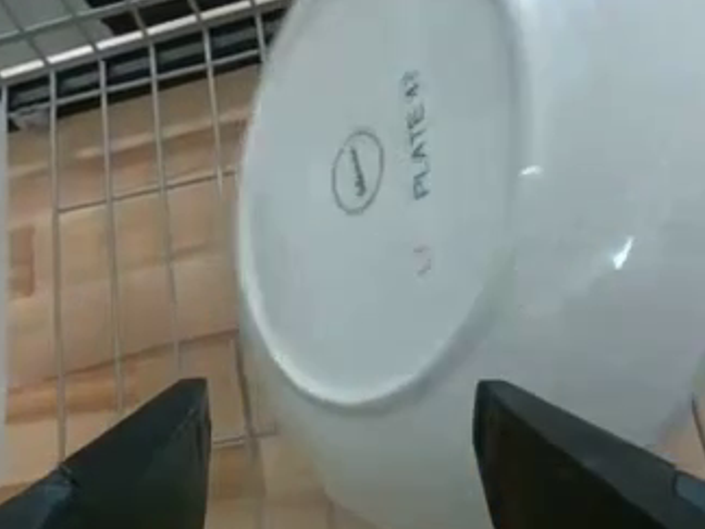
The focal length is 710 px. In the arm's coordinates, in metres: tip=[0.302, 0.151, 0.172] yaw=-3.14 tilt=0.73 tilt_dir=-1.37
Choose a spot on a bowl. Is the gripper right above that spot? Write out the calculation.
Bowl: pixel (514, 166)
Spot straight below the gripper: (371, 460)
Error right in the picture ≈ 0.033 m
Error up in the picture ≈ 0.053 m
Picture right, in the arm's axes = (cos(yaw), sin(yaw)) = (cos(-3.14), sin(-3.14)) = (-1.000, -0.002)
Picture up, in the arm's axes = (-sin(yaw), cos(yaw)) = (0.002, -1.000)
Move = error right × picture right + error up × picture up = 0.033 × (-1.000, -0.002) + 0.053 × (0.002, -1.000) = (-0.033, -0.053) m
New position = tip + move = (0.302, 0.151) + (-0.033, -0.053) = (0.269, 0.098) m
Distance to move = √((-0.033)² + (-0.053)²) = 0.062 m
Lined up (within 0.02 m)? 0.062 ≥ 0.02, so no
